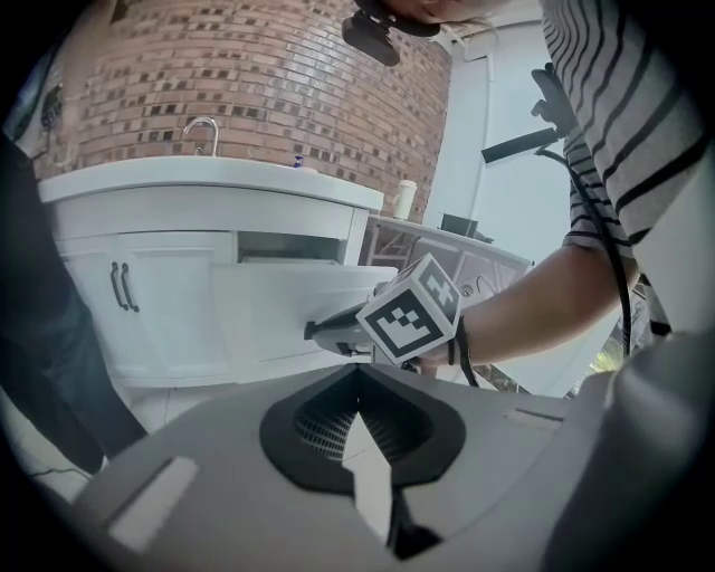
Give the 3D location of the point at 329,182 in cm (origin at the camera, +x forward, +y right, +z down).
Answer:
(33.9, -6.4, -22.8)

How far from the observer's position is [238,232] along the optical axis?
317mm

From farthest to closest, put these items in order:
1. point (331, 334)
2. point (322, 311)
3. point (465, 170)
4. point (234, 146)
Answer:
point (465, 170), point (234, 146), point (322, 311), point (331, 334)

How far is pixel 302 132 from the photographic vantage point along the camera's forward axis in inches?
23.02

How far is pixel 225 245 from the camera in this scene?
0.305 m

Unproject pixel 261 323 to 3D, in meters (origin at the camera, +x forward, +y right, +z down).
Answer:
(0.227, -0.142, 0.057)

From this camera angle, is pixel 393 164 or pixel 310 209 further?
pixel 393 164

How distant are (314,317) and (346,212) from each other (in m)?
0.294

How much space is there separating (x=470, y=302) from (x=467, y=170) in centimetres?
94.0

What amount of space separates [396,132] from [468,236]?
2.506 ft

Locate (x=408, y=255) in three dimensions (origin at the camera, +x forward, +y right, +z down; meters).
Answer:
(1.156, 0.355, -0.211)

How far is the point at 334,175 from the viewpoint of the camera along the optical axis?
0.760 meters

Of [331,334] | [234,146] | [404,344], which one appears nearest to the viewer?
[404,344]

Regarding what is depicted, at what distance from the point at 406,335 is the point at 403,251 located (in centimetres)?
105.0

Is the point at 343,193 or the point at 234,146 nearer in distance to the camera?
the point at 343,193

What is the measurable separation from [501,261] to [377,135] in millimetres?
895

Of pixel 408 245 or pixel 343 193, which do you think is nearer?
pixel 343 193

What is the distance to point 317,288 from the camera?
25.0 centimetres

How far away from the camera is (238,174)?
24.1cm

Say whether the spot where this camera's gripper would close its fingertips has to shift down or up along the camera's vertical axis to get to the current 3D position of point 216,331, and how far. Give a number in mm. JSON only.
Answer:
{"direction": "down", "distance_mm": 70}

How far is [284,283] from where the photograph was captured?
22.2 cm

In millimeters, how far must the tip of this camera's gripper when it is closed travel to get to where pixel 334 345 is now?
123

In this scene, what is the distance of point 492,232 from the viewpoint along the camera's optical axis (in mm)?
822

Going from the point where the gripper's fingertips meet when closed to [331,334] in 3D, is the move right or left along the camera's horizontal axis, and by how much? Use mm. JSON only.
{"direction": "left", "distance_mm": 44}

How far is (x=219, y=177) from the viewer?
0.223 m

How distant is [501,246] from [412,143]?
84.4cm

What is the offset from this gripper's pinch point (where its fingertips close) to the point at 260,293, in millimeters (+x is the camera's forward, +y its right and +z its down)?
(101, -140, -42)
